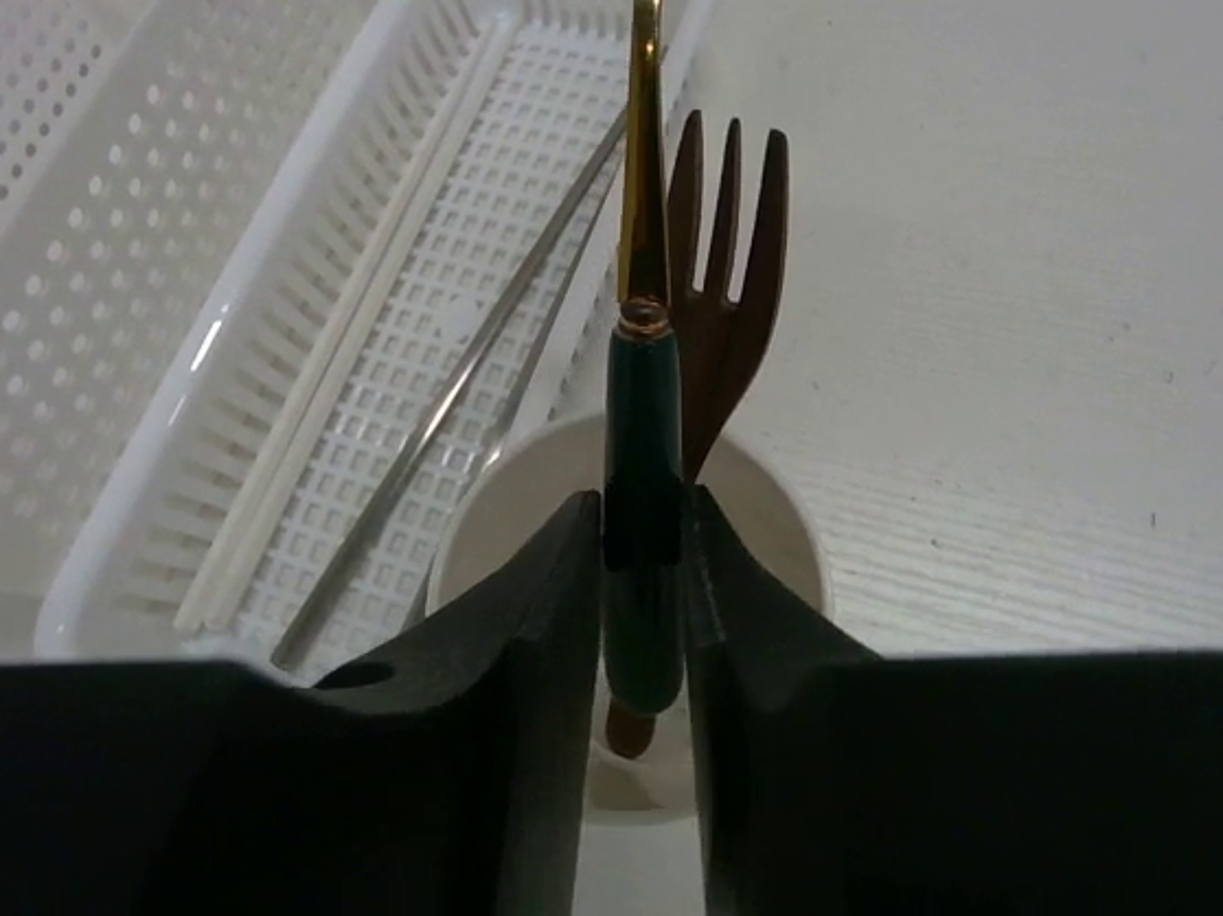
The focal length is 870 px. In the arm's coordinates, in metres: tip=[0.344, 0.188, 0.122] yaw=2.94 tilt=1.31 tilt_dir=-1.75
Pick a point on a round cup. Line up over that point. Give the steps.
Round cup: pixel (520, 498)
Where the gripper would land: (642, 508)
Error right in the image ~ -0.029 m
Error up in the image ~ 0.010 m
Image right, in the arm's axes = (cos(yaw), sin(yaw)) = (cos(2.94), sin(2.94)) = (-0.980, 0.200)
Image up, in the arm's axes = (-sin(yaw), cos(yaw)) = (-0.200, -0.980)
Move = error right * image right + error up * image up = -0.029 * (-0.980, 0.200) + 0.010 * (-0.200, -0.980) = (0.026, -0.016) m
Target = tip + move = (0.344, 0.188) + (0.026, -0.016) = (0.370, 0.172) m
Distance to move = sqrt(0.026**2 + (-0.016)**2) = 0.031 m
Lined up before the move (within 0.02 m)? 0.031 >= 0.02, so no
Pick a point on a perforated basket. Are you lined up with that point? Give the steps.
Perforated basket: pixel (165, 16)
Where the gripper would land: (642, 508)
Error right in the image ~ -0.115 m
Error up in the image ~ 0.125 m
Image right, in the arm's axes = (cos(yaw), sin(yaw)) = (cos(2.94), sin(2.94)) = (-0.980, 0.200)
Image up, in the arm's axes = (-sin(yaw), cos(yaw)) = (-0.200, -0.980)
Move = error right * image right + error up * image up = -0.115 * (-0.980, 0.200) + 0.125 * (-0.200, -0.980) = (0.088, -0.145) m
Target = tip + move = (0.344, 0.188) + (0.088, -0.145) = (0.432, 0.043) m
Distance to move = sqrt(0.088**2 + (-0.145)**2) = 0.170 m
Lined up (within 0.02 m)? 0.170 >= 0.02, so no
